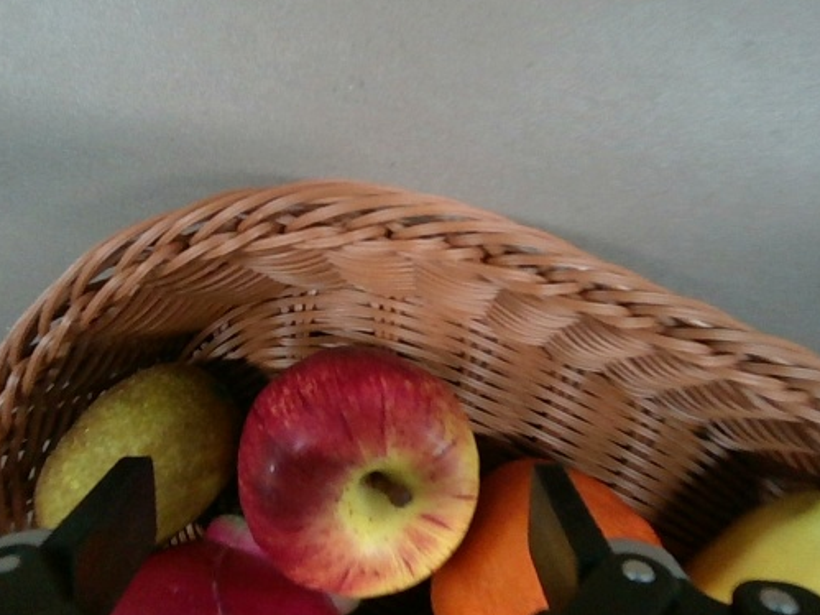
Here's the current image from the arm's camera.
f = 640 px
If the camera pans right, will the green fruit at (x=171, y=415) drift toward the middle of the frame?
=> No.
In image pixel coordinates, with x growing rightward, does the green fruit at (x=171, y=415) have a larger x value than the apple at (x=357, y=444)?
=> No.
